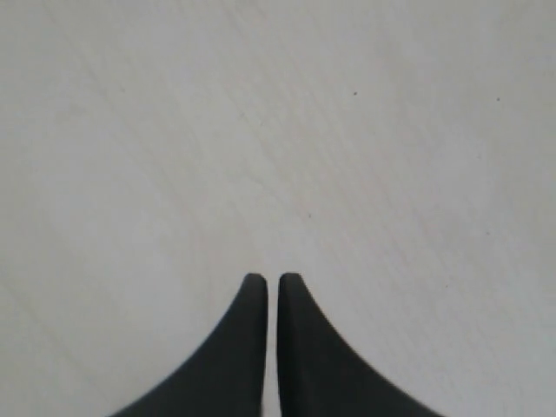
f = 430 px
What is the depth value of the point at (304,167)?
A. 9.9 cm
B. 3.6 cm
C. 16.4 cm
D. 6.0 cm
C
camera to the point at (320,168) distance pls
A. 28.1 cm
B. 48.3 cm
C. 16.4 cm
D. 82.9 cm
C
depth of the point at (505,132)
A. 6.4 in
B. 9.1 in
A
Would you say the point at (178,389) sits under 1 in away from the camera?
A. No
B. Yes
A
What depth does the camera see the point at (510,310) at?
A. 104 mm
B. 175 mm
B
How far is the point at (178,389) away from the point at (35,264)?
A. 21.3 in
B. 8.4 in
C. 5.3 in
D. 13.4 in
C
